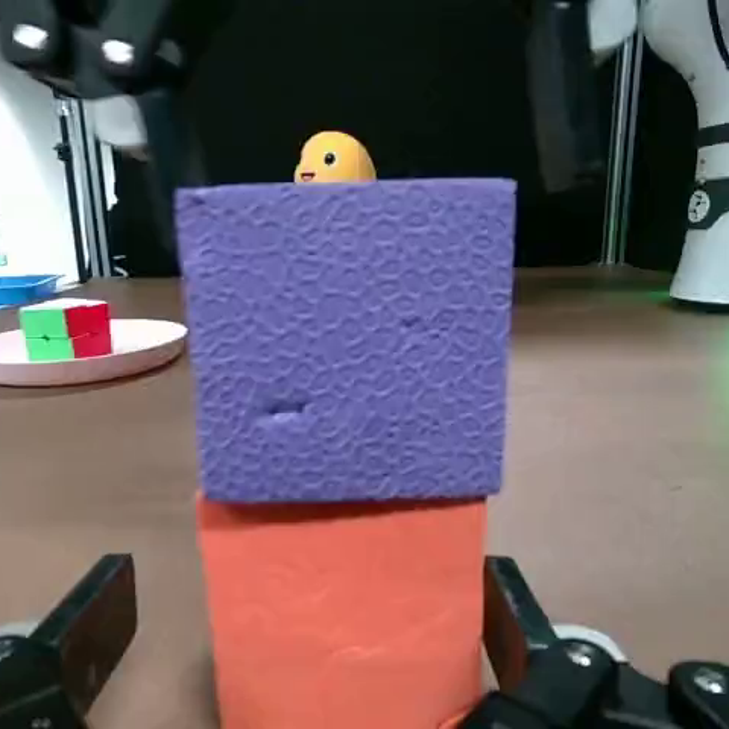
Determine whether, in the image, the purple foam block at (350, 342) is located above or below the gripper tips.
above
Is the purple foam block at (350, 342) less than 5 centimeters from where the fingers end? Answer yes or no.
no
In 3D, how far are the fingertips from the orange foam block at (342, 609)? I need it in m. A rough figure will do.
0.03 meters
